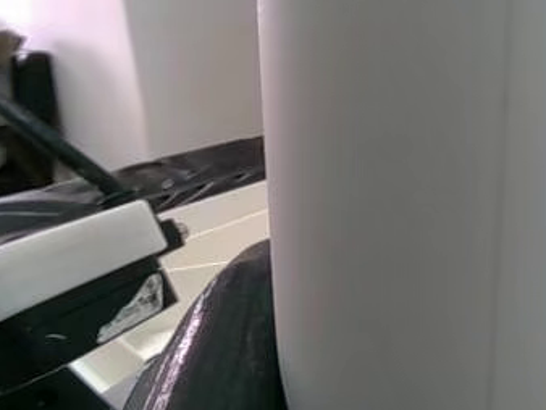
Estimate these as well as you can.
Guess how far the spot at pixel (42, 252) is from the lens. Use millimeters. 124 millimeters
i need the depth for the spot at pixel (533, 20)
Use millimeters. 52 millimeters
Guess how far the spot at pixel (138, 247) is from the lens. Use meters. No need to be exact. 0.13 meters
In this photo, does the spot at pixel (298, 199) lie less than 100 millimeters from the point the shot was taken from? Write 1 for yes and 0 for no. 1
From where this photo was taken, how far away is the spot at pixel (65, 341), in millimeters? 129 millimeters
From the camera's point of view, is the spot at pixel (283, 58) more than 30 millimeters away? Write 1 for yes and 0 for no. 1
